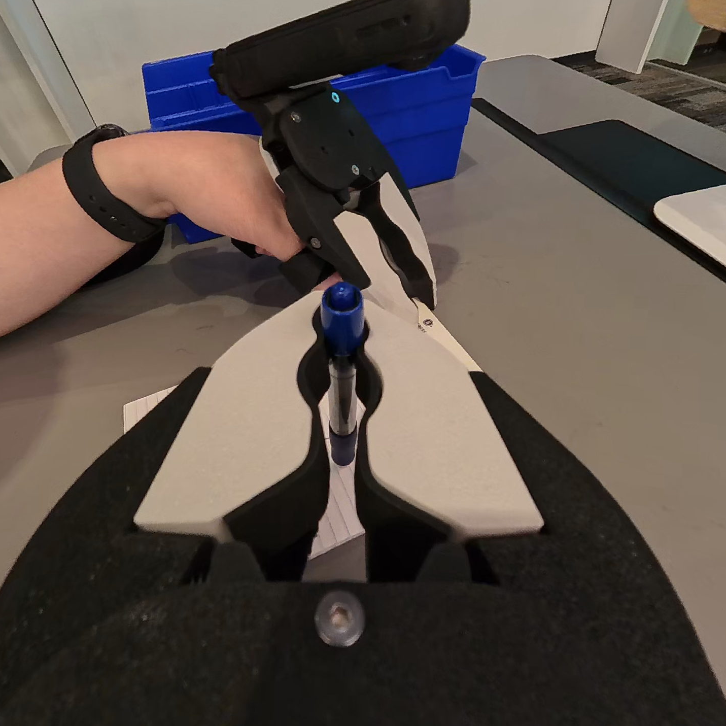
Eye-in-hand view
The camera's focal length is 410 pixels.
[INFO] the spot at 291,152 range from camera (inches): 7
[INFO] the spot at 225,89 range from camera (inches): 8
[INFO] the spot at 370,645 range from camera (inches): 2
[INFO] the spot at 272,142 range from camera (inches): 8
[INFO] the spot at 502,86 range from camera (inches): 21
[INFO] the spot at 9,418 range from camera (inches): 10
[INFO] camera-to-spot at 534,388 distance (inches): 9
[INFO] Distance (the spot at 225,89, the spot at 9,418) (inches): 9
